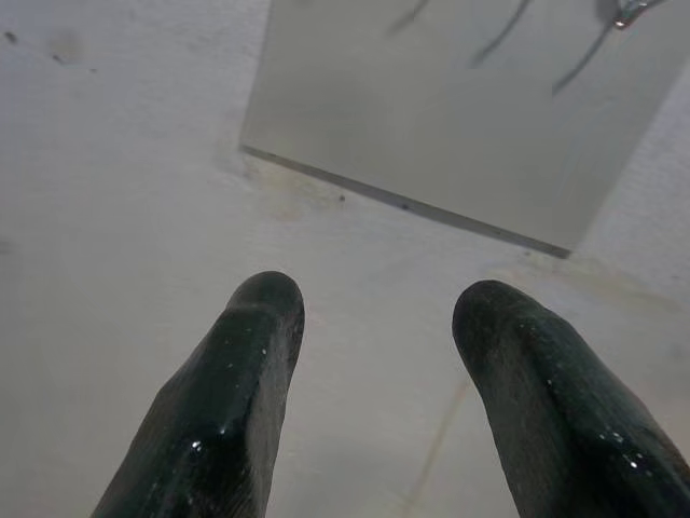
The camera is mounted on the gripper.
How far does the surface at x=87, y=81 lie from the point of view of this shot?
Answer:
~0.309 m
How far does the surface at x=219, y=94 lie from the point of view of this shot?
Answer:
~0.312 m
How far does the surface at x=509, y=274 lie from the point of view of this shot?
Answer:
~0.372 m
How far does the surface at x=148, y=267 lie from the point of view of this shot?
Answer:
~0.373 m
